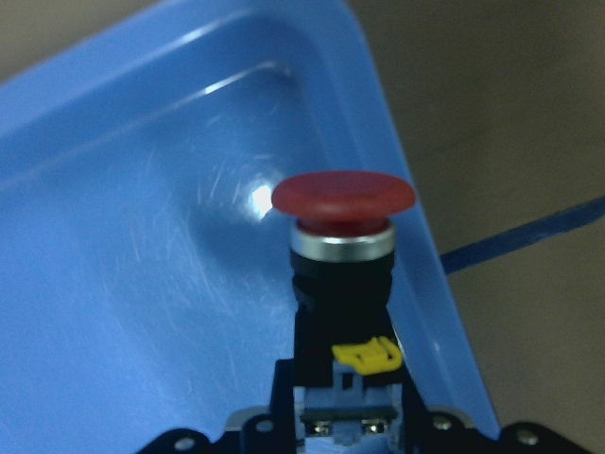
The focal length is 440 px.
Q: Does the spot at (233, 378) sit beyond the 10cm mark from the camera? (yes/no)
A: Yes.
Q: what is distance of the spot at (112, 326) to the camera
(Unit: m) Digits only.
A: 0.207
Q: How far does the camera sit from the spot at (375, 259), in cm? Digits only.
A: 12.0
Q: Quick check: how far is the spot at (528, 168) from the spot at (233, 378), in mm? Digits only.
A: 166
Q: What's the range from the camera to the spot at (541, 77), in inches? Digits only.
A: 7.0
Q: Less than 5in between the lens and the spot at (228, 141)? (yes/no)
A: No.
